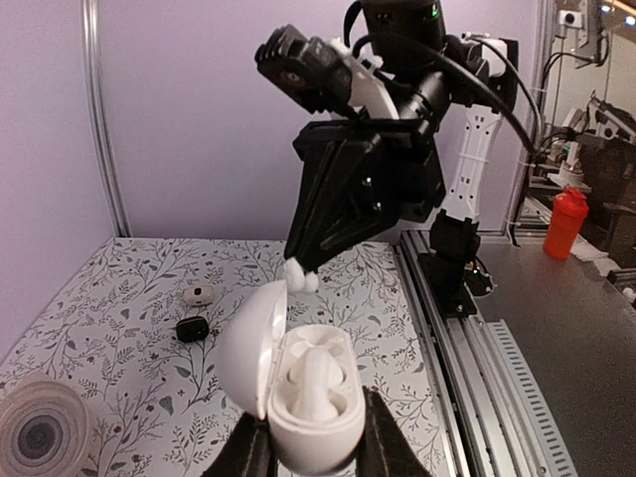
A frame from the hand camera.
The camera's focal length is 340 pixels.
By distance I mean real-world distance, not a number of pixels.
I'm wondering how far the spot at (275, 319) is from the spot at (190, 125). Roughly is fine. Tell me briefly.
Somewhere around 71 centimeters.
Estimate the distance from the camera to the spot at (275, 319). Roughly is fine. Tell me briefly.
Roughly 9 centimeters.
How far away does the spot at (219, 302) sit from the point where this was shot? Roughly is fine. Tell me briefly.
It's about 58 centimeters away.
How far off is the spot at (277, 44) from the spot at (436, 400)? Roughly is fine. Tell me briefly.
Roughly 44 centimeters in a straight line.
Could you work out the distance between the spot at (219, 302) and the spot at (433, 240)? Roughly is fine. Tell me briefly.
It's about 39 centimeters.
Which is further into the scene, the spot at (91, 128) or the spot at (433, 240)? Tell me briefly.
That would be the spot at (91, 128).
